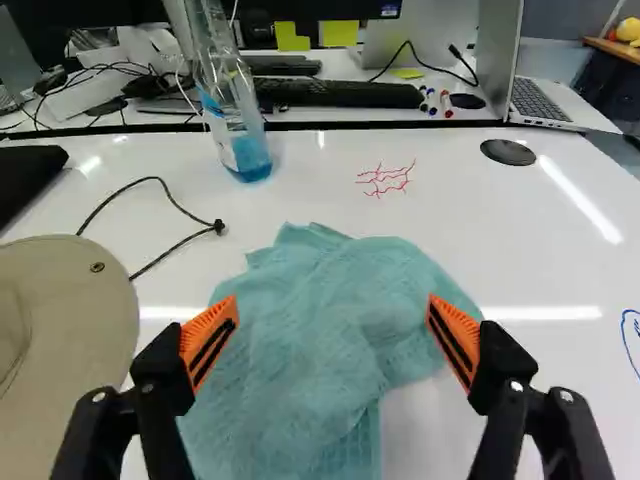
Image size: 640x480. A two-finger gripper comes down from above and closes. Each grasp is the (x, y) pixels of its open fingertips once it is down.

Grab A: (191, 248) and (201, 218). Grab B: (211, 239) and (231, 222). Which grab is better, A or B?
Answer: B

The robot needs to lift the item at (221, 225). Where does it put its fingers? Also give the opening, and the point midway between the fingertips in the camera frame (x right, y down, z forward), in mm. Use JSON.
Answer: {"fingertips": [[217, 246], [224, 216]], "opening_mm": 51, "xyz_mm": [-134, -24, 295]}

